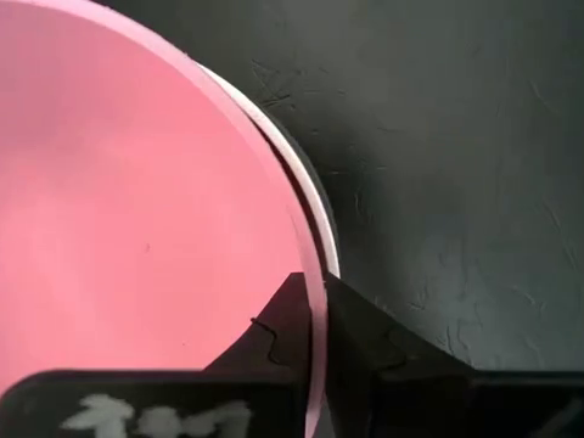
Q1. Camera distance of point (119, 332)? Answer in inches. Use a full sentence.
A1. The depth of point (119, 332) is 5.5in.

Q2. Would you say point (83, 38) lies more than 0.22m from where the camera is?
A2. no

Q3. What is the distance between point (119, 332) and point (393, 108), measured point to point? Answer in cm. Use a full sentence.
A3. As the crow flies, point (119, 332) to point (393, 108) is 15.9cm.

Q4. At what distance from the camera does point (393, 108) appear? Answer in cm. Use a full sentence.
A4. In camera coordinates, point (393, 108) has a depth of 19.8cm.

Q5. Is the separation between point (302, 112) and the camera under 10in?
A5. yes

